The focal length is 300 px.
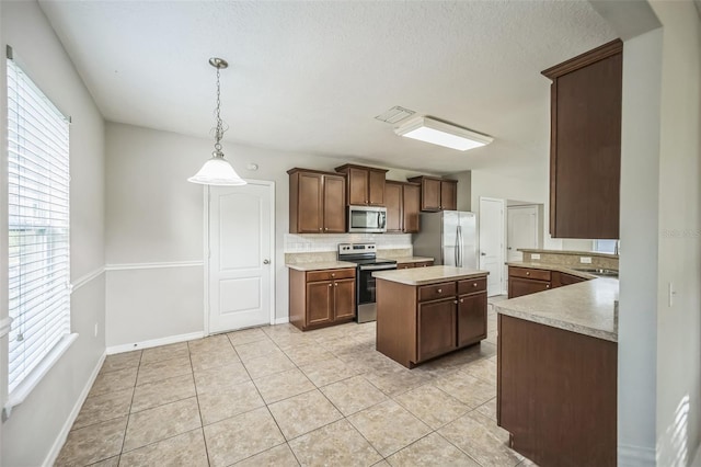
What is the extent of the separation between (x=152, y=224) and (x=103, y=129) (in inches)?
42.4

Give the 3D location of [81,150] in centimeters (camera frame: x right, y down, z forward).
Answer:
(-214, -66, 243)

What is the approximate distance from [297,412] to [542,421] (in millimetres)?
1583

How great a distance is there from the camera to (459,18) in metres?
1.66

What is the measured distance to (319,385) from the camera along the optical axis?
264 cm

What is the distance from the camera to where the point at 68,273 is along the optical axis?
6.93 feet

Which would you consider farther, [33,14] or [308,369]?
[308,369]

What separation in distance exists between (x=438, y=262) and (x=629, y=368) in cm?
406

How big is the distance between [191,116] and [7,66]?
187 cm

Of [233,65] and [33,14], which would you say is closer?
[33,14]

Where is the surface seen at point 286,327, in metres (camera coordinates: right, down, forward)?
(-0.89, 1.31, 4.25)

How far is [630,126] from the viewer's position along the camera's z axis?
126cm

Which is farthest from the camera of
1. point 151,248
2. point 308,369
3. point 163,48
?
point 151,248

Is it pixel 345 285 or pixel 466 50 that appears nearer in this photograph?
pixel 466 50

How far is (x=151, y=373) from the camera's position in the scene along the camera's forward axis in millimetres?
2865

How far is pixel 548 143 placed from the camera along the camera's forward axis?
12.9 ft

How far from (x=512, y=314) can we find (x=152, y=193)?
3784mm

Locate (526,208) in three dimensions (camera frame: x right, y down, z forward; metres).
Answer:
(4.09, -0.57, 7.10)

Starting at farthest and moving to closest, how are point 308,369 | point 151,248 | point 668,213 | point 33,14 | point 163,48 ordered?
1. point 151,248
2. point 308,369
3. point 163,48
4. point 33,14
5. point 668,213

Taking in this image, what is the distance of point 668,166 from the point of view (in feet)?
4.21

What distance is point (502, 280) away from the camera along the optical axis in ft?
21.1

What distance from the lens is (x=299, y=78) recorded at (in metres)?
2.33

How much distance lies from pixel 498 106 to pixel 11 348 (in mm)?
3645
